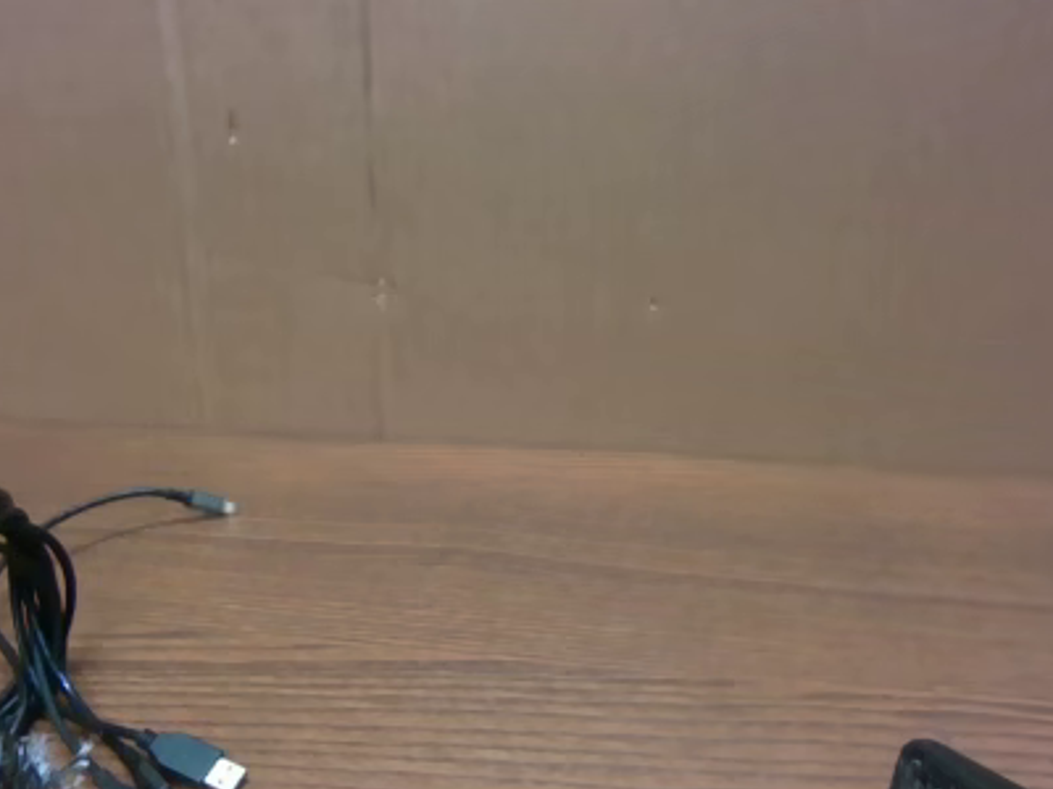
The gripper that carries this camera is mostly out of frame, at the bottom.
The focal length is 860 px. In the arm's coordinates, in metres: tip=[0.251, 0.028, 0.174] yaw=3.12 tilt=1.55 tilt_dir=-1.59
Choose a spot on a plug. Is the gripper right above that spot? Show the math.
Plug: at (193, 761)
Going straight down, the gripper lands: below the image
Gap right in the image ≈ -0.115 m
Gap up in the image ≈ 0.186 m
Image right, in the arm's axes = (cos(yaw), sin(yaw)) = (cos(3.12), sin(3.12)) = (-1.000, 0.022)
Image up, in the arm's axes = (-sin(yaw), cos(yaw)) = (-0.022, -1.000)
Move = gap right × image right + gap up × image up = -0.115 × (-1.000, 0.022) + 0.186 × (-0.022, -1.000) = (0.111, -0.189) m
New position = tip + move = (0.251, 0.028) + (0.111, -0.189) = (0.362, -0.161) m
Length of the move = √(0.111² + (-0.189)²) = 0.219 m
Lined up (within 0.02 m)? 0.219 ≥ 0.02, so no
